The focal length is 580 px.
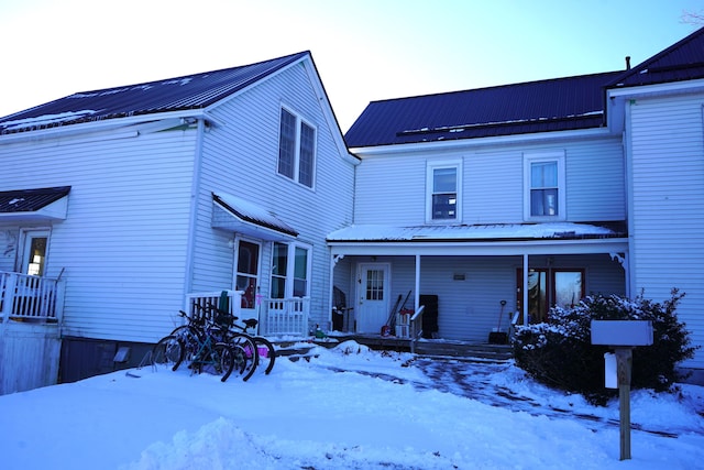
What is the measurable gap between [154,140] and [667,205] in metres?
10.2

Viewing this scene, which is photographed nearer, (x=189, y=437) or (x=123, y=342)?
(x=189, y=437)

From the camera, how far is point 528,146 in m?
15.9

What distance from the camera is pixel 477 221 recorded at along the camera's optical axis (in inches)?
635

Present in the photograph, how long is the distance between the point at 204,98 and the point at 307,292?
5.56 meters

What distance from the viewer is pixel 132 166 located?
37.1 ft

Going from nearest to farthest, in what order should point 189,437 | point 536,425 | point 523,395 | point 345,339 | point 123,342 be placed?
point 189,437
point 536,425
point 523,395
point 123,342
point 345,339

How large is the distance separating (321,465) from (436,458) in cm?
101

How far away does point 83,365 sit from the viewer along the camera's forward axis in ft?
36.4

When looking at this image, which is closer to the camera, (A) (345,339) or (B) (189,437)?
(B) (189,437)

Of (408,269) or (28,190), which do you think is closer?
(28,190)

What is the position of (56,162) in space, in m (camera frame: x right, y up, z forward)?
(-6.23, 1.53, 12.32)

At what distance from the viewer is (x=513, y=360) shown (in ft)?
41.8

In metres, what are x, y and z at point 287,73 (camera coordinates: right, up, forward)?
(-1.56, 3.91, 14.12)

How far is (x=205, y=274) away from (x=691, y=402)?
8.34 metres

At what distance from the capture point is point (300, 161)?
14695 millimetres

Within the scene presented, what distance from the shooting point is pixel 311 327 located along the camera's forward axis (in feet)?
48.1

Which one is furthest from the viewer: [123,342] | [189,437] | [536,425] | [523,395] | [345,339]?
[345,339]

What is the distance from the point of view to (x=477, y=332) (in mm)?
15992

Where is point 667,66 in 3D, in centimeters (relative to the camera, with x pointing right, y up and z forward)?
(647, 345, 1198)

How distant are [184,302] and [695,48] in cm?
1184

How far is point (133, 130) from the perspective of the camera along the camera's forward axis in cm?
1136

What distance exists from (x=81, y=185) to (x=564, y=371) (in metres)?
9.70
